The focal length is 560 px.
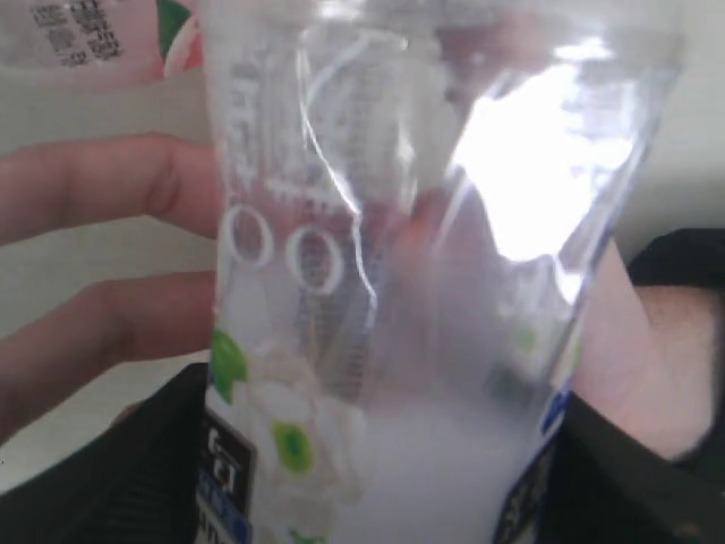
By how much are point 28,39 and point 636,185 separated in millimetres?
190

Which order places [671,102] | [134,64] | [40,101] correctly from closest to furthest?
[134,64] < [40,101] < [671,102]

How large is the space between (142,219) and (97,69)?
0.219 ft

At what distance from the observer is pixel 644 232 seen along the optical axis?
0.210m

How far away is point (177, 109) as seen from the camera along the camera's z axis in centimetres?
17.3

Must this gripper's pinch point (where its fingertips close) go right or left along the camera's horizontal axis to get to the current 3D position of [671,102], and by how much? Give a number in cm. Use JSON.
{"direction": "right", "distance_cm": 10.8}

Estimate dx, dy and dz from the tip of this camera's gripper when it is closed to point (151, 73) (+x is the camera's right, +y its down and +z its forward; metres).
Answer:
(-0.047, -0.072, 0.009)

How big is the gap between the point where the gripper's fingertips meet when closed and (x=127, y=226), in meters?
0.104

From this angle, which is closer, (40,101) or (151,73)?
(151,73)

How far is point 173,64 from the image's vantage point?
5.05 inches

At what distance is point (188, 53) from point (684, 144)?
6.76 inches

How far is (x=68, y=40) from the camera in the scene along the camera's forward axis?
11.3 centimetres

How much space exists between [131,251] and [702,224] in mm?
205

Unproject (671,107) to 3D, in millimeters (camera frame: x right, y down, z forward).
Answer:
(108, -50, 196)

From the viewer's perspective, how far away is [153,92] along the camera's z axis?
170mm

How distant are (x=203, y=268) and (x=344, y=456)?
0.416ft

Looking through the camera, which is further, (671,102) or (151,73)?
(671,102)

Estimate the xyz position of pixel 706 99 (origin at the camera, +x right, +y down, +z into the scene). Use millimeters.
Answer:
(121, -53, 197)

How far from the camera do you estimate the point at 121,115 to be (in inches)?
6.72

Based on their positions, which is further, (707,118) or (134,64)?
(707,118)

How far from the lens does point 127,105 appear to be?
0.170 m

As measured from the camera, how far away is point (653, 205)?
207 millimetres

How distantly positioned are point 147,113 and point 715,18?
0.188 meters

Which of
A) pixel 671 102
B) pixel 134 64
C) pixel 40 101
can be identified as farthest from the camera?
pixel 671 102

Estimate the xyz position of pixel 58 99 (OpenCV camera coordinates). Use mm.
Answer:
(-89, -45, 167)

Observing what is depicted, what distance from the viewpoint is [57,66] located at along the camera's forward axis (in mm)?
120
